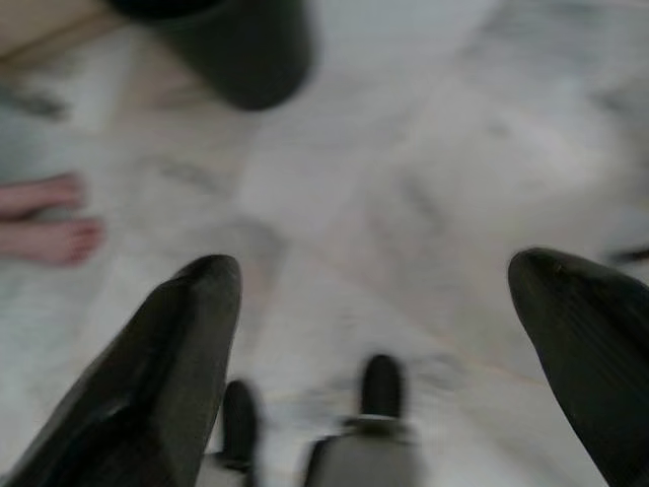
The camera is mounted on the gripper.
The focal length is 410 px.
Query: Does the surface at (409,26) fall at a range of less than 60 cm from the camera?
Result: No.
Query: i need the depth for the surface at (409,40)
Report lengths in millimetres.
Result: I'd estimate 763 mm.
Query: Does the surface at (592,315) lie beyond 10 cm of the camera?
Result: No.
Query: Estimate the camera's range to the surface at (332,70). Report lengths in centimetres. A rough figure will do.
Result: Estimated at 77 cm.
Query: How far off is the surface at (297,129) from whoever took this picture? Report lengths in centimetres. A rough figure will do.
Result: The surface at (297,129) sits about 77 cm away.
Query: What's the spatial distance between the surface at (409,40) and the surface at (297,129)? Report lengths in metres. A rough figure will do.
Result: Best guess: 0.27 m.
